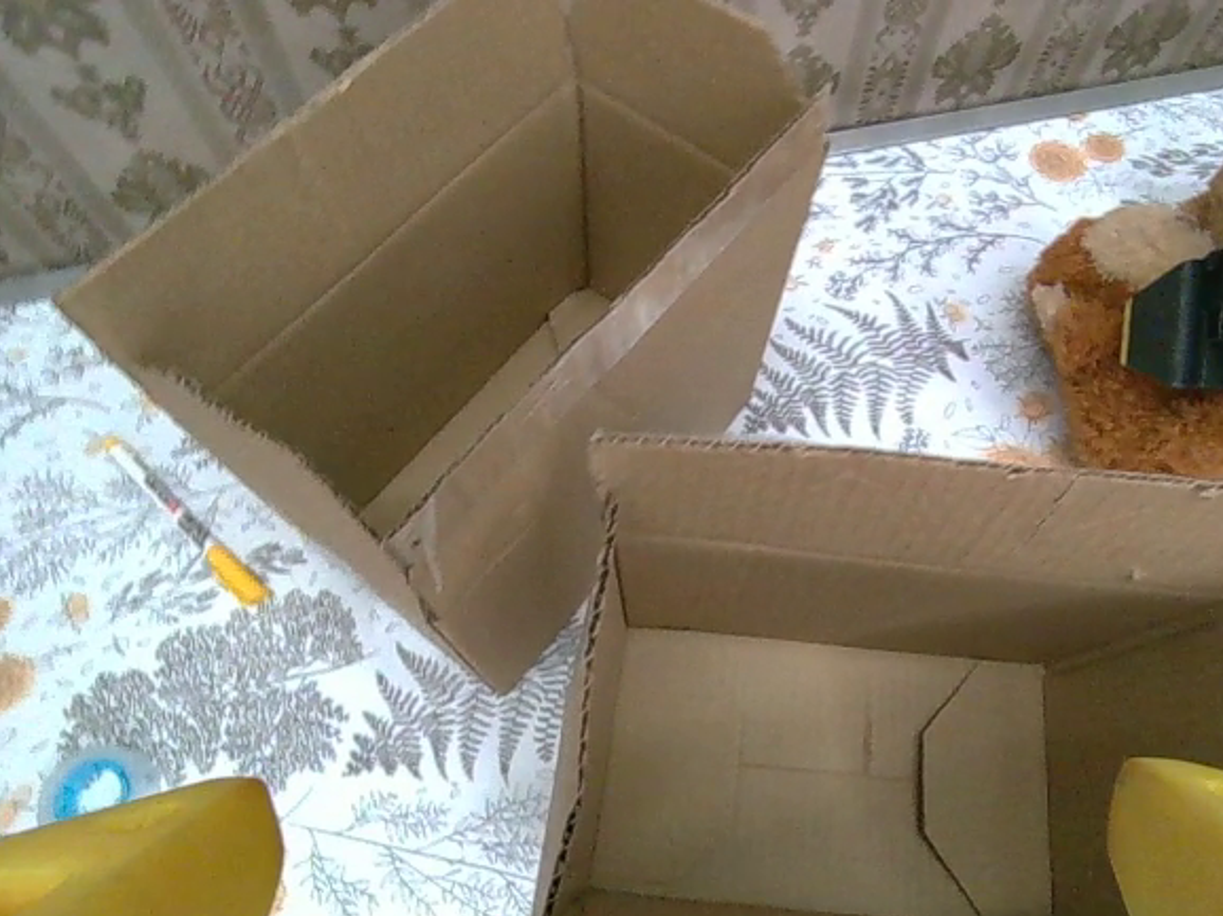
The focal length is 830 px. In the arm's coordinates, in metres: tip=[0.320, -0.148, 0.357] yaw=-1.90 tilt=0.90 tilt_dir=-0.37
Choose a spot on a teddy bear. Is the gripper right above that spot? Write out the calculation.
Teddy bear: pixel (1133, 424)
Going straight down, the gripper lands at: (648, 879)
Error right in the image: about 0.256 m
Error up in the image: about 0.219 m
Image right, in the arm's axes = (cos(yaw), sin(yaw)) = (cos(-1.90), sin(-1.90)) = (-0.323, -0.946)
Image up, in the arm's axes = (-sin(yaw), cos(yaw)) = (0.946, -0.323)
Move = error right * image right + error up * image up = 0.256 * (-0.323, -0.946) + 0.219 * (0.946, -0.323) = (0.124, -0.313) m
Goal = tip + move = (0.320, -0.148) + (0.124, -0.313) = (0.444, -0.461) m
Length of the move = sqrt(0.124^2 + (-0.313)^2) = 0.337 m
Lined up (within 0.02 m)? 0.337 >= 0.02, so no
